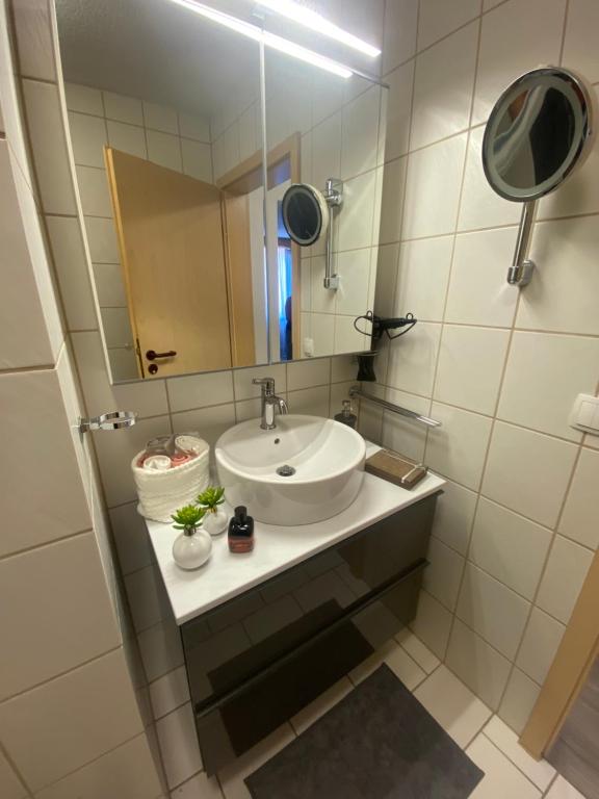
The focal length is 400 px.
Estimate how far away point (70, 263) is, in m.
0.871
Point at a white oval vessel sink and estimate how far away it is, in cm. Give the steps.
Pixel: (305, 471)
Edge pixels: (217, 468), (363, 468)
Size in pixels = 363 - 217 = 146 px
Real size ~ 40.5 cm
Distance = focal length * real size / size in pixels = 400 * 40.5 / 146 = 111.0 cm
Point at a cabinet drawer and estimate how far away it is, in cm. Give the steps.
Pixel: (300, 604)
Edge pixels: (189, 675), (433, 515)
Size in pixels = sqrt((433 - 189)**2 + (675 - 515)**2) = 292 px
Real size ~ 71.4 cm
Distance = focal length * real size / size in pixels = 400 * 71.4 / 292 = 97.8 cm
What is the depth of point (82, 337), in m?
0.918
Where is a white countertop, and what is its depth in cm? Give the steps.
Pixel: (272, 546)
Edge pixels: (166, 588), (443, 480)
Size in pixels = sqrt((443 - 166)**2 + (588 - 480)**2) = 297 px
Real size ~ 66.7 cm
Distance = focal length * real size / size in pixels = 400 * 66.7 / 297 = 89.8 cm
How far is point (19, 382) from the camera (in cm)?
55.9
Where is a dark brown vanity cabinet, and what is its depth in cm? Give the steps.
Pixel: (302, 633)
Edge pixels: (196, 720), (435, 504)
Size in pixels = sqrt((435 - 196)**2 + (720 - 504)**2) = 322 px
Real size ~ 82.6 cm
Distance = focal length * real size / size in pixels = 400 * 82.6 / 322 = 102.6 cm
